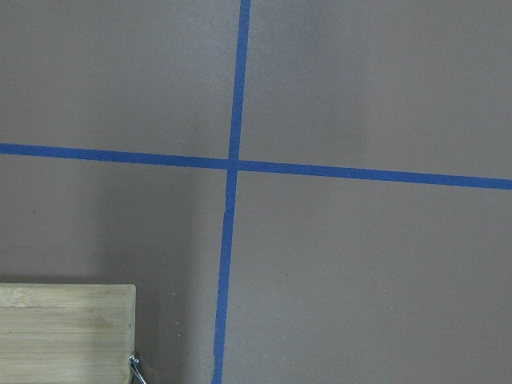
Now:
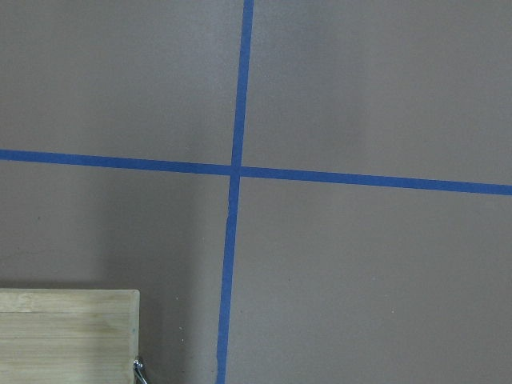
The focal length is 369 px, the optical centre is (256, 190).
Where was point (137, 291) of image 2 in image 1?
[133, 286]
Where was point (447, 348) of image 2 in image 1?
[447, 344]
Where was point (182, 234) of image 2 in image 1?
[178, 228]
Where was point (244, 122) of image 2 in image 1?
[241, 115]
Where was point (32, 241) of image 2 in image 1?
[27, 235]
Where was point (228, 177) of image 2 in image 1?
[225, 170]
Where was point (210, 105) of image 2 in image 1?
[207, 98]
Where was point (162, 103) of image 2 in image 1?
[158, 96]
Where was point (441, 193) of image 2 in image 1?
[441, 187]
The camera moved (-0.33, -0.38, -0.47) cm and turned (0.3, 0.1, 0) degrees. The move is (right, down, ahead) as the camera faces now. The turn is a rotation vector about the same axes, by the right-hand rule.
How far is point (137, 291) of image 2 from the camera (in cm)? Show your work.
In image 1: (133, 286)
Lens distortion: small
Without the rotation = (133, 286) rotated by (-0.3, -0.1, 0) degrees = (132, 288)
Parallax in x = 132 − 137 = -5 px, too small to triangulate
Depth ≈ 35.3 cm
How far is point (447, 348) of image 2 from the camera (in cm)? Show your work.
In image 1: (447, 344)
Lens distortion: small
Without the rotation = (447, 344) rotated by (-0.3, -0.1, 0) degrees = (447, 346)
Parallax in y = 346 − 348 = -2 px, too small to triangulate
Depth ≈ 37.4 cm
